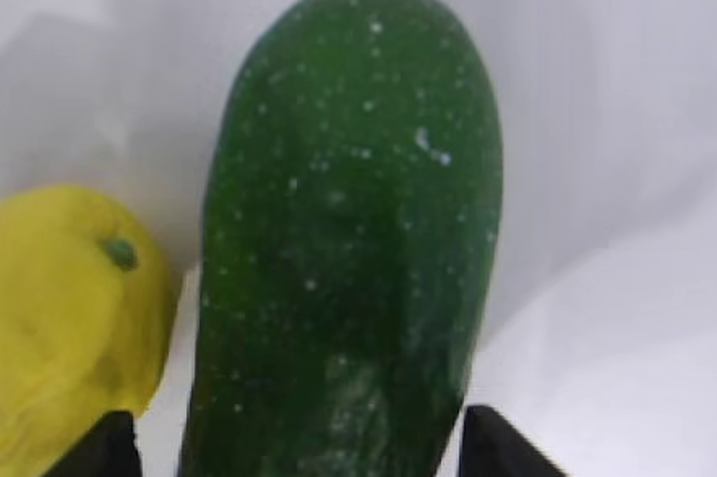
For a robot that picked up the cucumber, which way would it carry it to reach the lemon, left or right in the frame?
left

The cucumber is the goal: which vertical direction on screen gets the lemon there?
up

